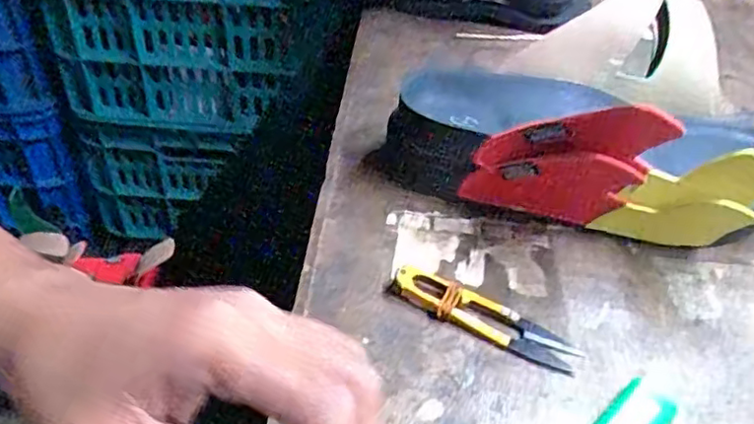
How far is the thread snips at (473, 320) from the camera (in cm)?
34.1
